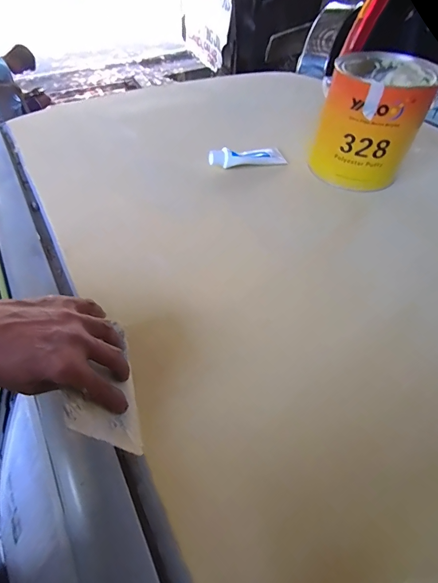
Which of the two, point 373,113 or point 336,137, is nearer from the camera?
point 373,113

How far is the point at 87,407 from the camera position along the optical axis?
0.871ft

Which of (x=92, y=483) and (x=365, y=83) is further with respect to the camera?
(x=365, y=83)

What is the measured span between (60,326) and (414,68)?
658mm

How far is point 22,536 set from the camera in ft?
1.230

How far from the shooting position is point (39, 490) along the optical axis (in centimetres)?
35.2

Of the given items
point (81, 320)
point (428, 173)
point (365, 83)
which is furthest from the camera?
point (428, 173)

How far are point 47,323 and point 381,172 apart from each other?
1.808 feet

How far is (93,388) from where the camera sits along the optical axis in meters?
0.267

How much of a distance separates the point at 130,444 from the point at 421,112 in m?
0.589

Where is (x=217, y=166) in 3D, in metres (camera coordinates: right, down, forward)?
(-0.004, -0.226, 0.596)

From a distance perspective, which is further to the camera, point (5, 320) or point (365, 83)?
point (365, 83)

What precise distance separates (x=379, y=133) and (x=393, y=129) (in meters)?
0.019

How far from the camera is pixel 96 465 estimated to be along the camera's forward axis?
297 mm

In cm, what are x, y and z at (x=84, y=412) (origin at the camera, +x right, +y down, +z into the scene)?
(-11.2, 10.1, 26.0)

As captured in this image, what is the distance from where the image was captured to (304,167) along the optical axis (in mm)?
608

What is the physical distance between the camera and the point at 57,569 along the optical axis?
30.5cm

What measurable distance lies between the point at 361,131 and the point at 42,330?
0.527 meters

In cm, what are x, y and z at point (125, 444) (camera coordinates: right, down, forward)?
(-8.5, 13.9, 28.5)

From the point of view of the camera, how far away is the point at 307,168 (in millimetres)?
606

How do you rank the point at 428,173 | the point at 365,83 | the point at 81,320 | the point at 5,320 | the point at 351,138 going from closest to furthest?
the point at 5,320
the point at 81,320
the point at 365,83
the point at 351,138
the point at 428,173

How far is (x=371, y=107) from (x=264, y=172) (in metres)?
0.183

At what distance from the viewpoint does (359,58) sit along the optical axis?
21.70 inches
